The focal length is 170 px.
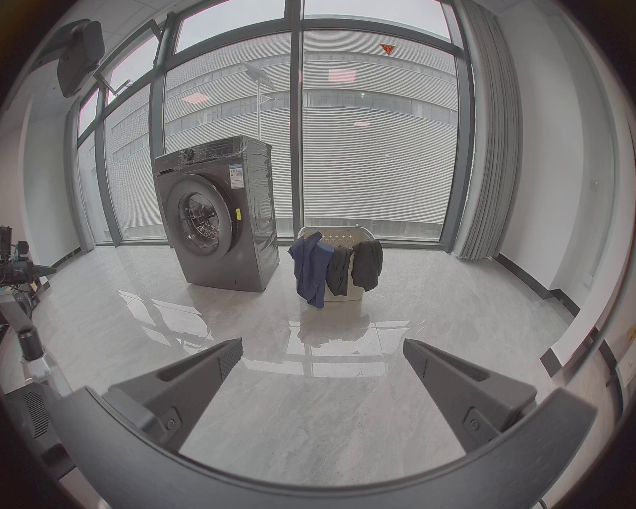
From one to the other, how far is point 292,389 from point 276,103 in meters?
1.81

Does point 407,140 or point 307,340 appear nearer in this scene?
point 307,340

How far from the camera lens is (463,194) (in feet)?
3.96

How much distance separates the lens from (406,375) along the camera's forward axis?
528mm

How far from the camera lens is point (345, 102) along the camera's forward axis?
110.0cm

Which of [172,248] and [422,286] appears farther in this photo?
[172,248]

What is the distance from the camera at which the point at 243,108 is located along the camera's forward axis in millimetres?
1109

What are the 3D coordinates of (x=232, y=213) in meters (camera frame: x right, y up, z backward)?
(-0.401, 0.193, -0.748)

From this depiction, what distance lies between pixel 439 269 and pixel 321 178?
1.23 metres

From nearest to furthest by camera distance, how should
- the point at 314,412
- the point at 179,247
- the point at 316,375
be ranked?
the point at 314,412
the point at 316,375
the point at 179,247

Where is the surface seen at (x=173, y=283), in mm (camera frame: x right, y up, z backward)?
(-1055, -212, -1024)

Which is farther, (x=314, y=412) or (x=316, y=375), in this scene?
(x=316, y=375)

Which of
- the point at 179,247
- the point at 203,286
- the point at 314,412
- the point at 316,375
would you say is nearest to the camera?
the point at 314,412

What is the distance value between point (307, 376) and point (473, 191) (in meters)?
1.77

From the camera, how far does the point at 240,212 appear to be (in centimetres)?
75.8

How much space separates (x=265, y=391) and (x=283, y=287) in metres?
0.62

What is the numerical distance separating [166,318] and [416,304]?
1412 millimetres

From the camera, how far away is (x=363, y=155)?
50.88 inches

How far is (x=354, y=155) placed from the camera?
129.9 centimetres

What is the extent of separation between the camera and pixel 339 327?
76.5cm

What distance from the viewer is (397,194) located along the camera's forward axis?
142.4 centimetres

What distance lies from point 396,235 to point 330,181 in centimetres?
81.6

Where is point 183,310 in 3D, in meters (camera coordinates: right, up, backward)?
(-0.773, -0.320, -0.807)
